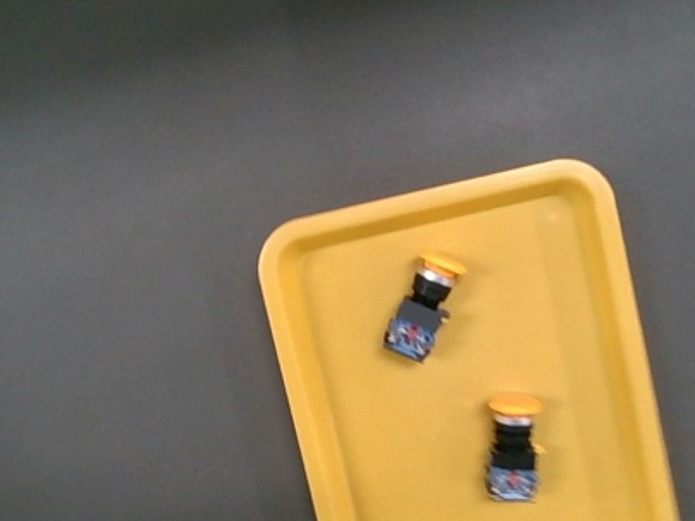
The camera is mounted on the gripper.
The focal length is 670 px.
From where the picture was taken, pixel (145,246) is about 21in away.
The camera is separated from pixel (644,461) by 19in.
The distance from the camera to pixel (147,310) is 21in.
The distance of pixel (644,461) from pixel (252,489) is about 12in.
